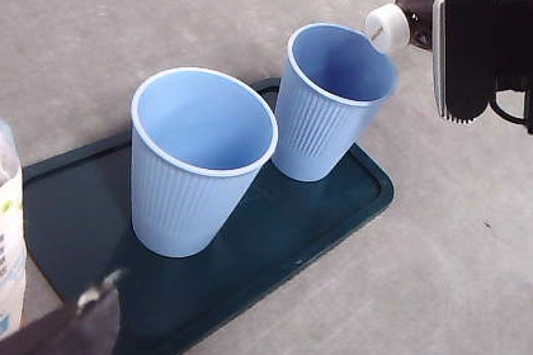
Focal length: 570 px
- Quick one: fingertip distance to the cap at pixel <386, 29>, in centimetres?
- 28.5 cm.
